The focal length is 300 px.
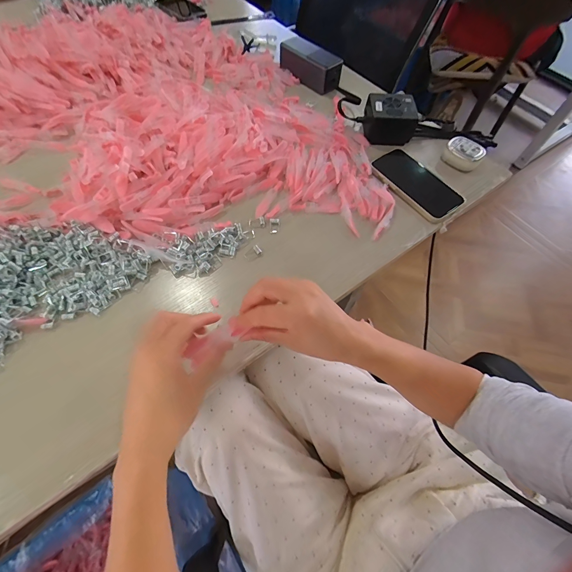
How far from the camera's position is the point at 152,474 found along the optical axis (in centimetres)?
22.6

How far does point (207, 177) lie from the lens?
42.8 cm

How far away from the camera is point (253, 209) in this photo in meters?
0.442

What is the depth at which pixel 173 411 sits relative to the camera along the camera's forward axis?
9.56 inches

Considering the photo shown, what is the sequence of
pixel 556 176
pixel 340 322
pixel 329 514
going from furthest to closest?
pixel 556 176 > pixel 329 514 > pixel 340 322

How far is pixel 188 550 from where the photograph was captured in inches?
21.89

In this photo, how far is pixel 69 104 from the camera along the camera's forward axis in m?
0.519

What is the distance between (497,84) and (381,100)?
1.242 meters

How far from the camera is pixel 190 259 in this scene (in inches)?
15.64

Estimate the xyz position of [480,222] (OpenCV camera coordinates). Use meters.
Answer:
(0.909, -0.295, 1.413)

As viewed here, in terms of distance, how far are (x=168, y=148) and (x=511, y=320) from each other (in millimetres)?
1380

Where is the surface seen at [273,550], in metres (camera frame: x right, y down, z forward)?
(-0.015, 0.310, 0.355)

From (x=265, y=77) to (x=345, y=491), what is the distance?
0.743m

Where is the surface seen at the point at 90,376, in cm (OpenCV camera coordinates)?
(-22.0, 10.2, 34.0)

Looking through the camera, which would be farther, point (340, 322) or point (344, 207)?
point (344, 207)

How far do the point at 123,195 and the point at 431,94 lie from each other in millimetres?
1873

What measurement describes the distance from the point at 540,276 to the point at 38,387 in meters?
1.724

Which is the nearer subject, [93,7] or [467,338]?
[93,7]

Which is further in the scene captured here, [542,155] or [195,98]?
[542,155]

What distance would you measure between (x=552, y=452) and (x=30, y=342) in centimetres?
51.8

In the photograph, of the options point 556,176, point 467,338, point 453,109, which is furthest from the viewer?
point 556,176

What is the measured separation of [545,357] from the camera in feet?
3.871

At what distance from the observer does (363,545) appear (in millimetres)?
352
